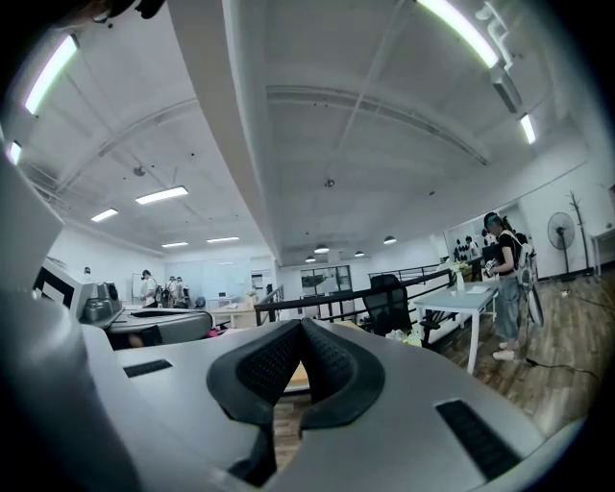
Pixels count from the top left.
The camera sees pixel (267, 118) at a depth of 1.8 m.
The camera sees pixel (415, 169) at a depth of 3.1 m.
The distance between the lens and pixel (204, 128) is 1.7 m.
